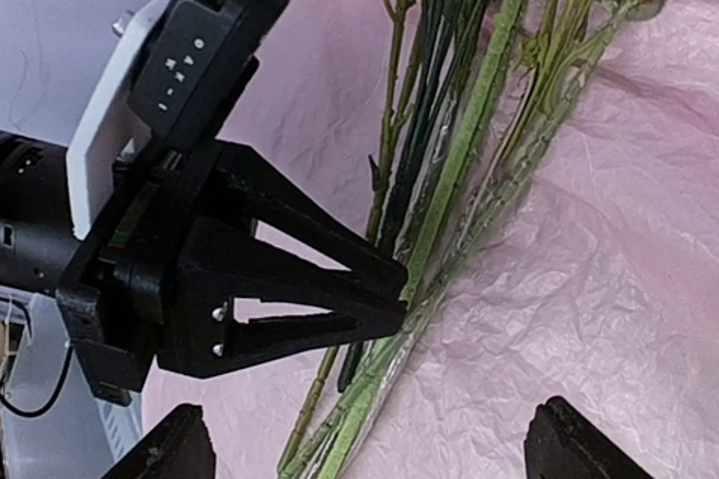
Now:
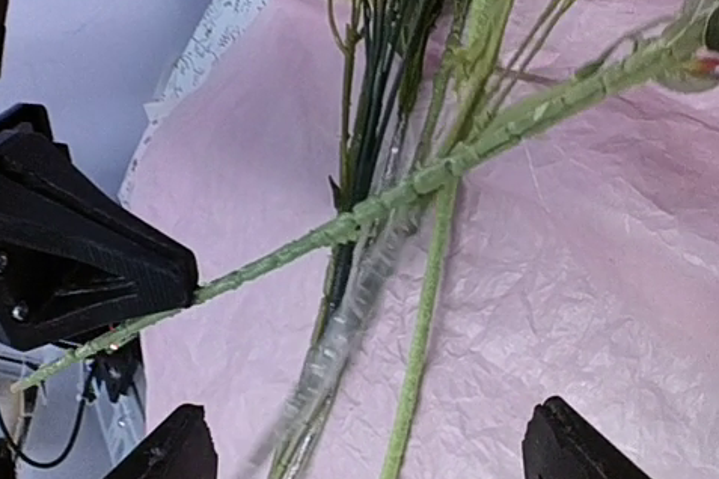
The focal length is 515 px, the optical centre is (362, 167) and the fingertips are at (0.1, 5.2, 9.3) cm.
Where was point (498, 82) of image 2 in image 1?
[564, 70]
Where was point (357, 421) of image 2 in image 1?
[378, 411]
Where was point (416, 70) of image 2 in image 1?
[471, 44]
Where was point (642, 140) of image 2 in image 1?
[712, 158]
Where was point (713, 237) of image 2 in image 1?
out of view
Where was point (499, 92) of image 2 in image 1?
[563, 82]
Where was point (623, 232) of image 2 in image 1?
[685, 251]
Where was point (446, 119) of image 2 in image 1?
[506, 105]
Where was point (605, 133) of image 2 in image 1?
[672, 143]
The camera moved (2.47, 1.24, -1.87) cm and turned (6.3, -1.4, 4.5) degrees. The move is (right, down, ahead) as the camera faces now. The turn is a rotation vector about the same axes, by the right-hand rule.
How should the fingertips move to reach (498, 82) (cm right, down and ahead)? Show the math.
In image 1: (564, 70)
Lens distortion: too large to triangulate
Depth by eye ~ 21.8 cm
Right of the camera ~ 5.9 cm
Down from the camera ~ -3.8 cm
From the fingertips = (right, down, depth) - fingertips = (5.9, -3.8, 21.8) - (0.1, 5.2, 9.3) = (5.8, -9.0, 12.5) cm
Between the fingers? no
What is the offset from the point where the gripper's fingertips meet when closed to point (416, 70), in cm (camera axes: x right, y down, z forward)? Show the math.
In image 1: (471, 44)
Lens distortion: small
Without the rotation = (471, 44) rotated by (-6.3, 1.4, -4.5) degrees = (474, 94)
Shift in x = 474 - 416 = 58 px
Pixels from centre = 474 - 362 = 112 px
Depth = (focal length * move right - pixels from centre * move ahead) / shift = (515 * 2.47 - 112 * (-1.87)) / 58 = (1272.05 - (-209.44)) / 58 = 1481.49 / 58 = 25.5 cm
Right of the camera = (x - centre x) * depth / focal length = (416 - 362) * 25.5 / 515 = 2.7 cm
Down from the camera = (y - centre y) * depth / focal length = (70 - 167) * 25.5 / 515 = -4.8 cm
From the fingertips = (right, down, depth) - fingertips = (2.7, -4.8, 25.5) - (0.1, 5.2, 9.3) = (2.6, -10.0, 16.2) cm
Between the fingers? no
